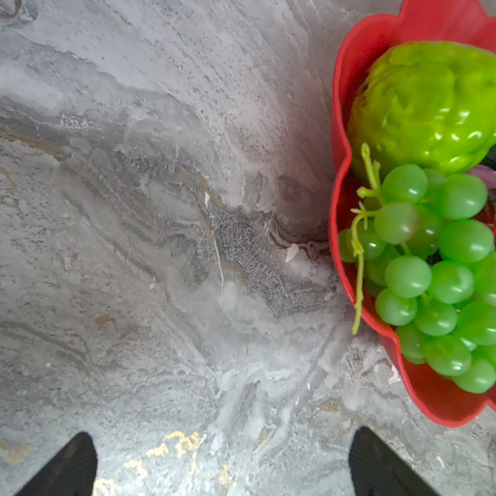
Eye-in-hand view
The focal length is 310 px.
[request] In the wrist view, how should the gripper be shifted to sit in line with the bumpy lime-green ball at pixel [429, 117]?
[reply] I'd say 4.0 in right and 3.3 in up.
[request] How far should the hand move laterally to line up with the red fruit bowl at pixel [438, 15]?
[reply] Looks like 5.3 in right.
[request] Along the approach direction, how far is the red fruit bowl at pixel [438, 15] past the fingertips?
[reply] Roughly 6.6 in ahead of the tips.
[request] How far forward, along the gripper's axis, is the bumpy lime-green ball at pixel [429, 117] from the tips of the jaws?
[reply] About 3.9 in.
